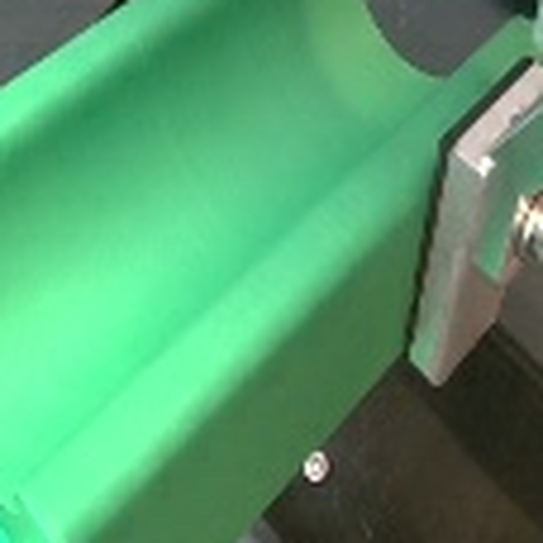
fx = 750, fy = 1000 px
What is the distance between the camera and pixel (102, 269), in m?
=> 0.130
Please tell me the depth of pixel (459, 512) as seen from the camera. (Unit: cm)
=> 28.6
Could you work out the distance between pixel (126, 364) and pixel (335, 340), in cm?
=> 3.4
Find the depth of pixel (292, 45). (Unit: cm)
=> 15.6
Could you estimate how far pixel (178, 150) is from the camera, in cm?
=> 14.0
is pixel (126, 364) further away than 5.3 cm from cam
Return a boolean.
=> true
